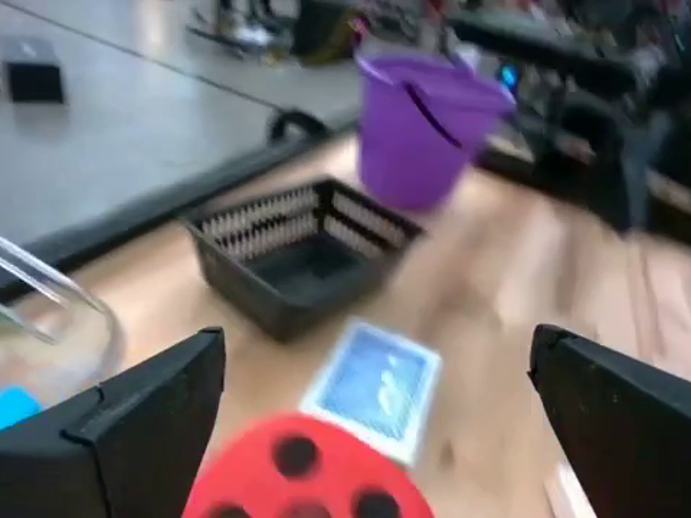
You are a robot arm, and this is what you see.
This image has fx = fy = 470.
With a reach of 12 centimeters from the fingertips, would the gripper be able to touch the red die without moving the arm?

Yes

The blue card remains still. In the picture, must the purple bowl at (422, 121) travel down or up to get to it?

down

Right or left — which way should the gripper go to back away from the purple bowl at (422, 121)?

left

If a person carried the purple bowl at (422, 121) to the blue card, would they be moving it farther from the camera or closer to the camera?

closer

